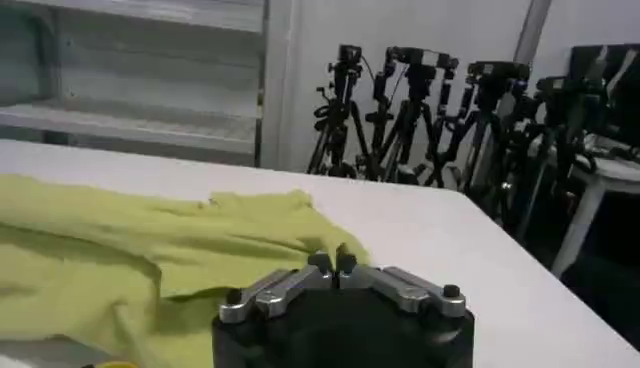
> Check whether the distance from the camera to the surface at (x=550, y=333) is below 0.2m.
No.
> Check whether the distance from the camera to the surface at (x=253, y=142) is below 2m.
Yes.
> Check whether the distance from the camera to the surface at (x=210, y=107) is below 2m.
Yes.
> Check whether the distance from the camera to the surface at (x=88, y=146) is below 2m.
Yes.
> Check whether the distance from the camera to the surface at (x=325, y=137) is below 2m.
Yes.
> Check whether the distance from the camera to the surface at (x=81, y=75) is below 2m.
Yes.
